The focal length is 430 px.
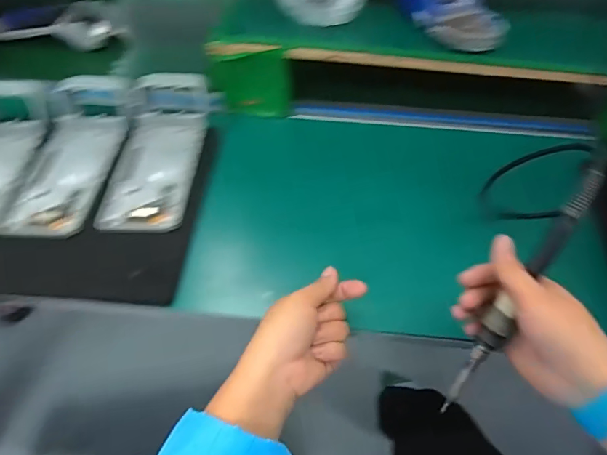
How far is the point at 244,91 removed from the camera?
22.26 inches

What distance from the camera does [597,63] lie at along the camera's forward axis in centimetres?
57.0

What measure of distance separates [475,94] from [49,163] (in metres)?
0.666

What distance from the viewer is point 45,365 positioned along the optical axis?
1152mm

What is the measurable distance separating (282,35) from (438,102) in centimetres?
36.0

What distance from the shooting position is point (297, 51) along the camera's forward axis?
489 mm

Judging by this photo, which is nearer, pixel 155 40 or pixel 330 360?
pixel 330 360

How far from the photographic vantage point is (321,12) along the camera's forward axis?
1.647ft

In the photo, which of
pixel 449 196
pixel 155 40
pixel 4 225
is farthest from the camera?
pixel 155 40

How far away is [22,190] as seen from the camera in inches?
19.06

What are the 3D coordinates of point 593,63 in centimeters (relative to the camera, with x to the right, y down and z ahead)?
(40.4, -22.8, 57.3)

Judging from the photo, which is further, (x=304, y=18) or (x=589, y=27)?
(x=589, y=27)

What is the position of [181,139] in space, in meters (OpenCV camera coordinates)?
(-0.149, -0.109, 0.524)

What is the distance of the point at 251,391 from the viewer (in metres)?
0.300

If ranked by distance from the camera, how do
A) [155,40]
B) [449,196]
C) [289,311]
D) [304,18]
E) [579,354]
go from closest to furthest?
[579,354] < [289,311] < [304,18] < [449,196] < [155,40]

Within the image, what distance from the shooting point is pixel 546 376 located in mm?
288

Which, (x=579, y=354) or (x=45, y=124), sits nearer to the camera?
(x=579, y=354)

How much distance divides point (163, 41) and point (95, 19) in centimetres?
28.6

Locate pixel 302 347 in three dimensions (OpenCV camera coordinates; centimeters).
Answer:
(0.0, 8.9, 32.7)

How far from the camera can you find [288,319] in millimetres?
324

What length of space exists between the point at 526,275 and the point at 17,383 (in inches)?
47.21

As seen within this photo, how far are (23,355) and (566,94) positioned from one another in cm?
129.5

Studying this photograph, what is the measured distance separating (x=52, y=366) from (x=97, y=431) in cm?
24.0
